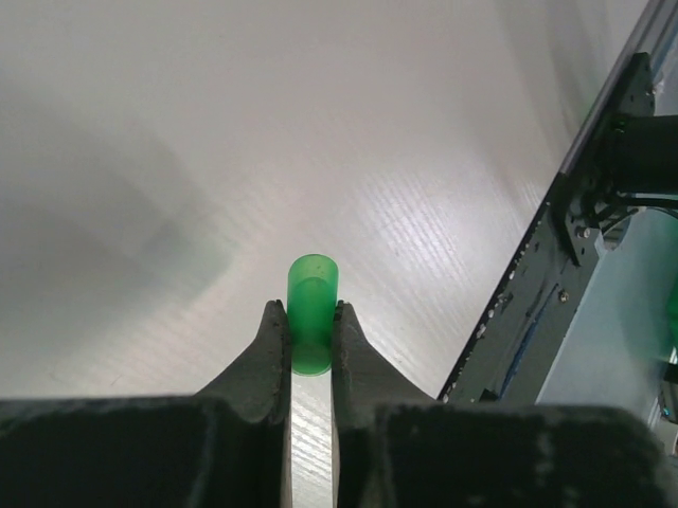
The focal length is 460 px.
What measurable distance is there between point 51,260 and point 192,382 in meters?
0.068

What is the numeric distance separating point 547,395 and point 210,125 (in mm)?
365

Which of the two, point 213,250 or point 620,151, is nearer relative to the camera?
point 213,250

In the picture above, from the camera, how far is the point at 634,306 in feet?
1.759

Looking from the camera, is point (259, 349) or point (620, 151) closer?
point (259, 349)

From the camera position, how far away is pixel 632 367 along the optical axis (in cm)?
57.2

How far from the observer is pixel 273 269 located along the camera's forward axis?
0.188 metres

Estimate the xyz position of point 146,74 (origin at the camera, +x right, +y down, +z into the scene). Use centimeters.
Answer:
(-6.2, -5.7, 14.2)

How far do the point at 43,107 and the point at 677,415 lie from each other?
2.934 ft

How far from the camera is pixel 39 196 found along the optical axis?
0.127 meters

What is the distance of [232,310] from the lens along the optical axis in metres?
0.178

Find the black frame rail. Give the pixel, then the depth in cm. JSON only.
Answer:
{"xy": [547, 265], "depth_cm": 35.8}

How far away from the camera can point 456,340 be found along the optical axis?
0.958 feet

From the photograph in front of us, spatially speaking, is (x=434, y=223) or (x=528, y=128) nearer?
(x=434, y=223)

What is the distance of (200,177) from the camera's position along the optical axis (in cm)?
16.0

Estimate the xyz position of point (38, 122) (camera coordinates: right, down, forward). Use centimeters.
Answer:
(-8.5, -3.7, 12.5)

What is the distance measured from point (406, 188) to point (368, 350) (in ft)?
0.491

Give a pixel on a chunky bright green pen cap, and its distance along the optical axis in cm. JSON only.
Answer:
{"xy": [311, 288], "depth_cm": 13.5}

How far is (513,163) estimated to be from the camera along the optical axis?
0.307m
